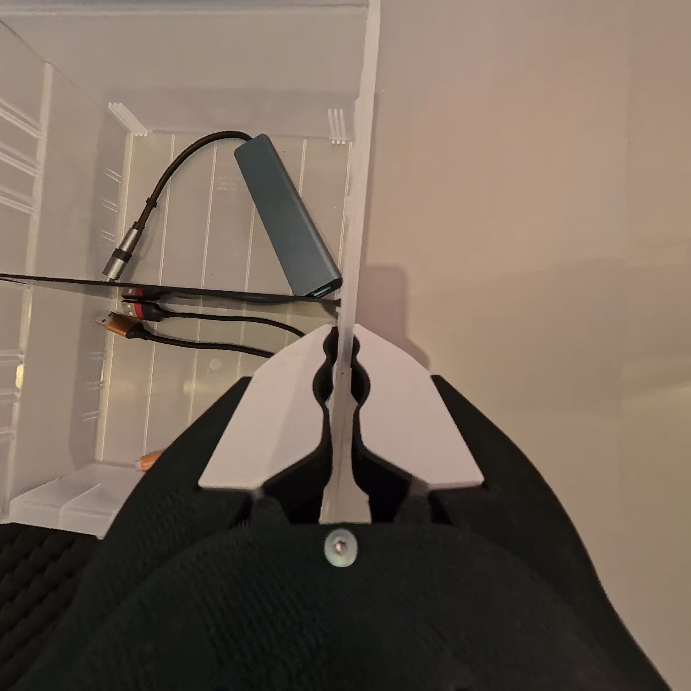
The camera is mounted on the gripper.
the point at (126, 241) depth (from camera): 8.4 inches
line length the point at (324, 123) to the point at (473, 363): 7.9 inches
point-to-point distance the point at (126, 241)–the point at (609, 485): 15.2 inches
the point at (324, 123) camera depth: 8.0 inches
